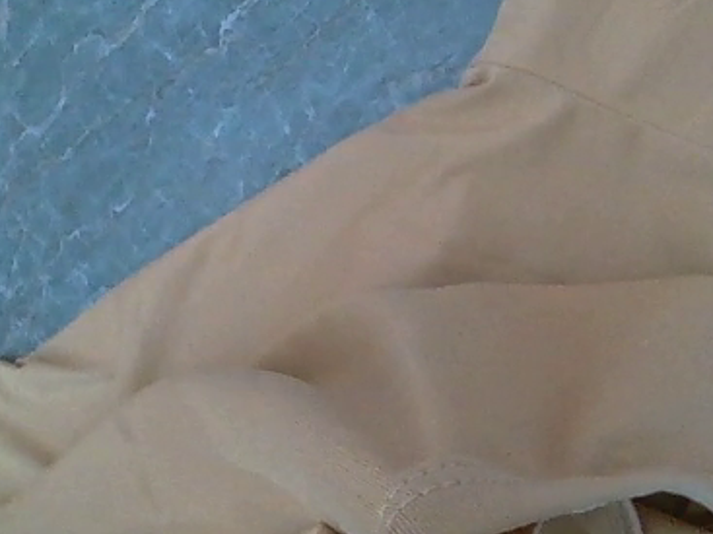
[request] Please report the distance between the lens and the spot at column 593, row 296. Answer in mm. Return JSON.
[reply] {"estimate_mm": 237}
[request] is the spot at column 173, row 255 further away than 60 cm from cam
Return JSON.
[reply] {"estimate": false}
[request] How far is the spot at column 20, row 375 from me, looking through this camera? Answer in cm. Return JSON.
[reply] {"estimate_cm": 37.5}
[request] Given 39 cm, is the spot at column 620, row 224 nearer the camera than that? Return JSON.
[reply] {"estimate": true}
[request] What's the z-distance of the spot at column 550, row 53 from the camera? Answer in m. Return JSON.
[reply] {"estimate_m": 0.247}
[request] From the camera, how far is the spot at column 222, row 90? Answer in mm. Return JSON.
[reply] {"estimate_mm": 325}
